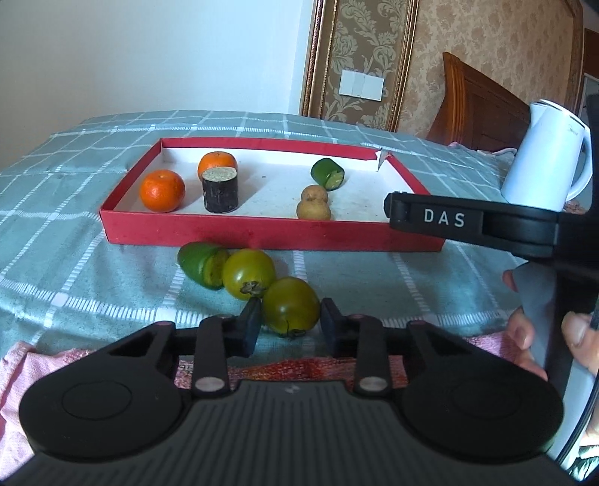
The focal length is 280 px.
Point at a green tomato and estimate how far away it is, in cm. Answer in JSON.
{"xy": [291, 305], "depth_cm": 14.9}
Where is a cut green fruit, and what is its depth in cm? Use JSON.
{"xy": [202, 264], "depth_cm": 16.9}
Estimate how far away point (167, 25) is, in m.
0.61
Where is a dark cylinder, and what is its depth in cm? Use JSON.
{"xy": [221, 189], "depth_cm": 24.2}
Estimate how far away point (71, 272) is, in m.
0.17
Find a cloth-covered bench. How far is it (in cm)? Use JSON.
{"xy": [75, 262], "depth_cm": 18.0}
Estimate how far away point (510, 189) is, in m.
0.43
